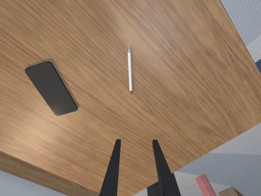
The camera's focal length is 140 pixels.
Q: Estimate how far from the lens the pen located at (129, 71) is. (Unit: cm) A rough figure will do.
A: 37 cm
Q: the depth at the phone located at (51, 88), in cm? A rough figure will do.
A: 38 cm
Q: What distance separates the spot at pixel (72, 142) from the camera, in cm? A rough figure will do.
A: 50 cm
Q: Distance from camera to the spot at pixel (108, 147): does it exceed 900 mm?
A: no
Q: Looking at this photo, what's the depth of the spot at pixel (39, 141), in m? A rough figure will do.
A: 0.49 m
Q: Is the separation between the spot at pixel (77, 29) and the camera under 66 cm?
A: yes
